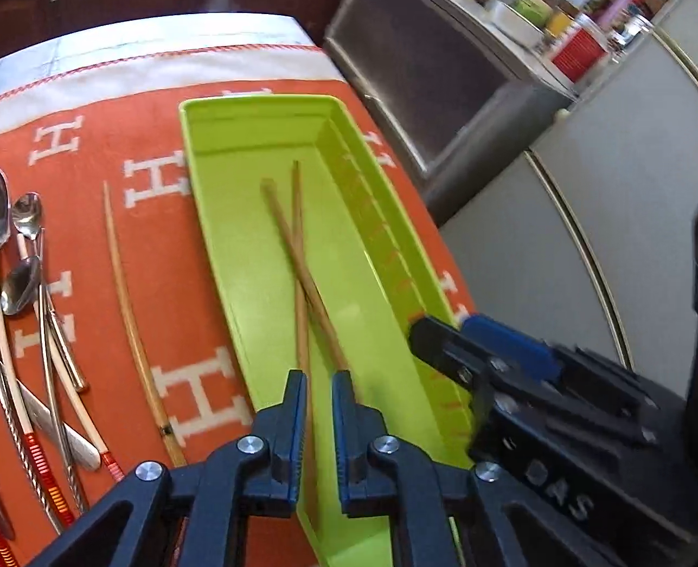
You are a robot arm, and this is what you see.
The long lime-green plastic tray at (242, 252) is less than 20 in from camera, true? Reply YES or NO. YES
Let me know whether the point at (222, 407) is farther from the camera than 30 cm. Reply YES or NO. NO
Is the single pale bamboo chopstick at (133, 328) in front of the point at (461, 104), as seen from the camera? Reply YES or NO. YES
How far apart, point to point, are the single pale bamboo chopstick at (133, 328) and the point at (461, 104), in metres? 0.628 m
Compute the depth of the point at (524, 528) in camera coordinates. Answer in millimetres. 49 mm
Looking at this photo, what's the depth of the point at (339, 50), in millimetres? 764 mm
